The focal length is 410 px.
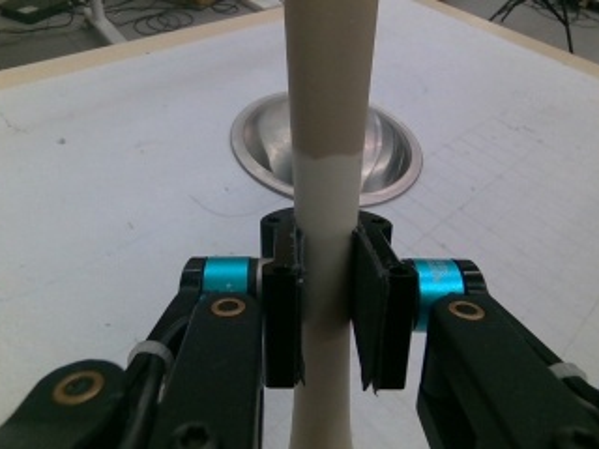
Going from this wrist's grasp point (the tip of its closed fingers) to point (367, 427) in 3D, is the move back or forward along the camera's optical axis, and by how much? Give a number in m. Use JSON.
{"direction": "forward", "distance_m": 0.064}

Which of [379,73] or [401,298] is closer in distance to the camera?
[401,298]

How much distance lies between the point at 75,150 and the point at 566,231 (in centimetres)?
34.4

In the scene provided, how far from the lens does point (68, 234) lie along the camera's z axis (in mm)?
227

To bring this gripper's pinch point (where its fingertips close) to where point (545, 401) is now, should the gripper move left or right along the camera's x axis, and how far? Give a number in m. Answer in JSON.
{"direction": "right", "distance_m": 0.025}

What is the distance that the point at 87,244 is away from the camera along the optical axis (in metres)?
0.224

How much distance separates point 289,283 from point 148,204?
0.200 meters

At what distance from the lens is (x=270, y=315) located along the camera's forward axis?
0.253ft

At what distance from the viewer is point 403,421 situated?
18.2 cm

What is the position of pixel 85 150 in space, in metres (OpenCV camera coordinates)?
(-0.151, -0.052, 0.279)

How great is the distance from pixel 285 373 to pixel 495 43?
0.556m

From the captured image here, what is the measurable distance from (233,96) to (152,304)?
0.212 m

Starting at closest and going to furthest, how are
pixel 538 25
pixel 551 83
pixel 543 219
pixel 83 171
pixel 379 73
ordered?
pixel 83 171 < pixel 543 219 < pixel 379 73 < pixel 551 83 < pixel 538 25

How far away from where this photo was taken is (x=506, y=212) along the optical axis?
290 mm

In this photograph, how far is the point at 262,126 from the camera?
0.317 metres

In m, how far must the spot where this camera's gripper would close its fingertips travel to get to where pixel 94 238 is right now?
0.167

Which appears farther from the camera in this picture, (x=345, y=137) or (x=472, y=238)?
(x=472, y=238)

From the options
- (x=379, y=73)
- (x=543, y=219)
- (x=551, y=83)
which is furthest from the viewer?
(x=551, y=83)

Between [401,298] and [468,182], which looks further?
[468,182]

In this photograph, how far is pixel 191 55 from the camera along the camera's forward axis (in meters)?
0.395

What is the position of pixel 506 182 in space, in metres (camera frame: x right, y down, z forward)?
(0.157, -0.032, 0.314)

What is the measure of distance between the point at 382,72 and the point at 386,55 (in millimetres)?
43

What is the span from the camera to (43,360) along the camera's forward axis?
6.98 inches

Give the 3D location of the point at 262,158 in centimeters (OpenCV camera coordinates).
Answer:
(-2.7, -4.8, 29.1)

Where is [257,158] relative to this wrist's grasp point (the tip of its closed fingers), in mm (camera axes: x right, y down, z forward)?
(-35, -55, 177)

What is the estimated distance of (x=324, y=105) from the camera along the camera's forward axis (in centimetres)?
7.7

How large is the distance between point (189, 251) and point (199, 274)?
0.499 ft
